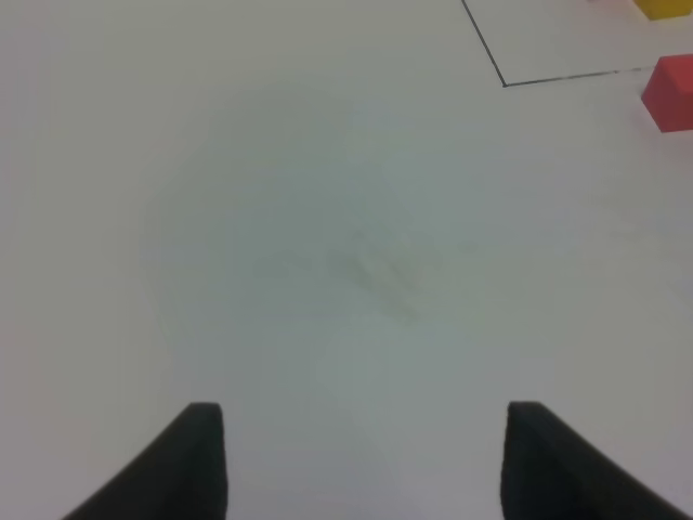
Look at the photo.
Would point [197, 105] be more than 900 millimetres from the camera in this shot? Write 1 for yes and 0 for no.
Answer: 0
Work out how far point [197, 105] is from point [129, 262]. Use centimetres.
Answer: 14.9 centimetres
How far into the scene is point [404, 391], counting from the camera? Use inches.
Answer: 14.3 inches
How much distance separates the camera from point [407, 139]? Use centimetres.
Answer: 48.8 centimetres
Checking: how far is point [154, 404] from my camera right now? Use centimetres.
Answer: 35.4 centimetres
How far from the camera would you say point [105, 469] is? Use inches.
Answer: 13.1 inches
